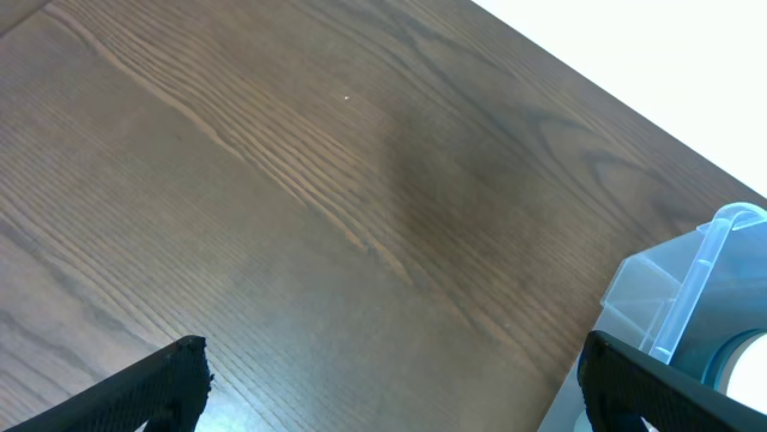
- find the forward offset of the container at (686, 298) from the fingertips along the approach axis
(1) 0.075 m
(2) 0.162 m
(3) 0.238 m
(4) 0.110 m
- (2)
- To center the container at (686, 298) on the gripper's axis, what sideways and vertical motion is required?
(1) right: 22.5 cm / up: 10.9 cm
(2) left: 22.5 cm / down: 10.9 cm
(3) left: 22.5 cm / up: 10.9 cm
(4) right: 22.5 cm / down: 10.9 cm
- (4)
